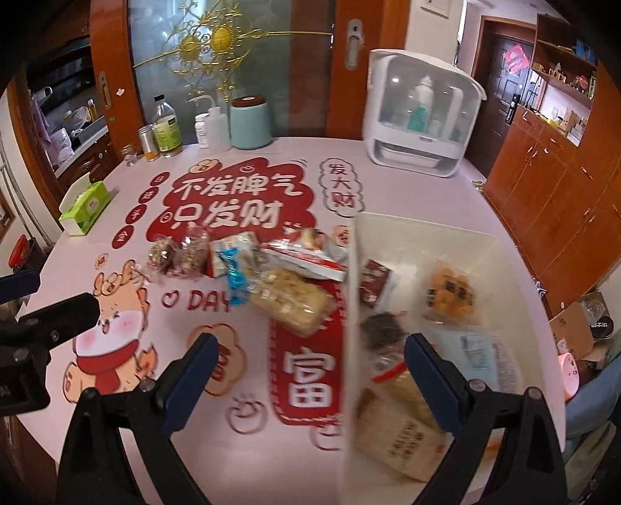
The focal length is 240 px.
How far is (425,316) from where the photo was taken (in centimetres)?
25.4

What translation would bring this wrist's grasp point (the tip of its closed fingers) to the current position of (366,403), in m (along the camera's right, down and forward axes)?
(0.056, 0.104, 0.083)

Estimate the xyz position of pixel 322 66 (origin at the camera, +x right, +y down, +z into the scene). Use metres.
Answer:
(0.031, -0.537, 0.466)

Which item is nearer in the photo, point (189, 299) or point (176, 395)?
point (176, 395)

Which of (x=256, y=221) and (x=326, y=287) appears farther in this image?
(x=256, y=221)

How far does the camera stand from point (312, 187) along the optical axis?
0.449 metres

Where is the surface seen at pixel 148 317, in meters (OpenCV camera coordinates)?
(-0.225, 0.069, 0.269)

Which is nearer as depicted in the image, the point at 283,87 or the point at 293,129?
the point at 283,87

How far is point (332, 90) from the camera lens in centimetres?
51.4

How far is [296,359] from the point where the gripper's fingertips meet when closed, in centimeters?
14.3

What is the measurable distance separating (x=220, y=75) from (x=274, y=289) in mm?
618

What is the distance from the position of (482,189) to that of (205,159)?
7.469 feet

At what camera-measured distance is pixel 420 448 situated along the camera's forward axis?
0.168m

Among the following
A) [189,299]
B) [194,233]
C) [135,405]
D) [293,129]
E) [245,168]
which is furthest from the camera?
[293,129]

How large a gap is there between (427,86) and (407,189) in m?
0.263

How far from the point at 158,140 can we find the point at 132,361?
1.924 feet

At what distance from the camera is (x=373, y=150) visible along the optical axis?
0.490 metres

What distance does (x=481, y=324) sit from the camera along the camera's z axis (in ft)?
0.915

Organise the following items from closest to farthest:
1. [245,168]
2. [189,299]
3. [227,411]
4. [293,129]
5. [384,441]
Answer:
[384,441], [227,411], [189,299], [245,168], [293,129]

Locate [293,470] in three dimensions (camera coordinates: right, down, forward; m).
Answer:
(-0.018, 0.209, 0.177)

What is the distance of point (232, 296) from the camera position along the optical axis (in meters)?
0.297

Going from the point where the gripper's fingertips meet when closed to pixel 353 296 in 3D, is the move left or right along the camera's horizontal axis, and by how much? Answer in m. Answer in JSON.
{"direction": "right", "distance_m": 0.038}

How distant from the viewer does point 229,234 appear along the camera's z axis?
36.5cm

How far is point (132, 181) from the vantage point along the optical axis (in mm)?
477

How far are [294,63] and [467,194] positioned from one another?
1.876 feet

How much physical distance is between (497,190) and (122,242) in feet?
7.806

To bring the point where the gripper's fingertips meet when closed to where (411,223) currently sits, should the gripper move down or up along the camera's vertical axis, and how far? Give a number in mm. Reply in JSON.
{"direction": "up", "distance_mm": 92}
